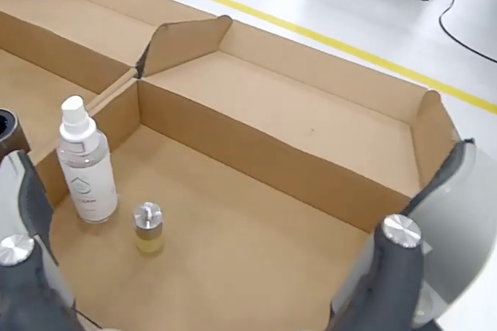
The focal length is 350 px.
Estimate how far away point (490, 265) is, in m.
0.34
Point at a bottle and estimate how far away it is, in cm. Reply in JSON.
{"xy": [85, 168], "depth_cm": 27.8}
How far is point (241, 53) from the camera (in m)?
0.54
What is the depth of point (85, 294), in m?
0.28
